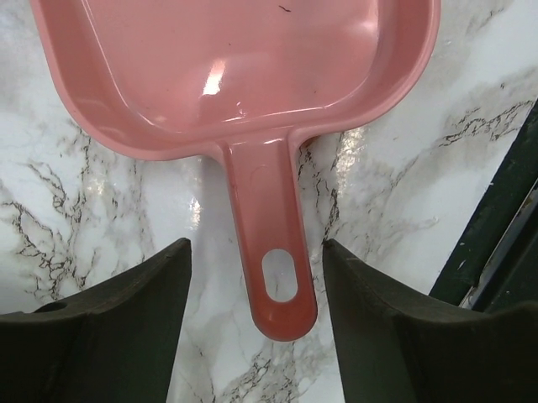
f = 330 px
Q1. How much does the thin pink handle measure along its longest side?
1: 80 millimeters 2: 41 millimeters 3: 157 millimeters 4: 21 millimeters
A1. 1

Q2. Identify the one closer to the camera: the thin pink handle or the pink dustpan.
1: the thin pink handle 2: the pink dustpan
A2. 1

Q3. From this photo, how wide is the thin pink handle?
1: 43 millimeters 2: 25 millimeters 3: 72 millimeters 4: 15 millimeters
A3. 2

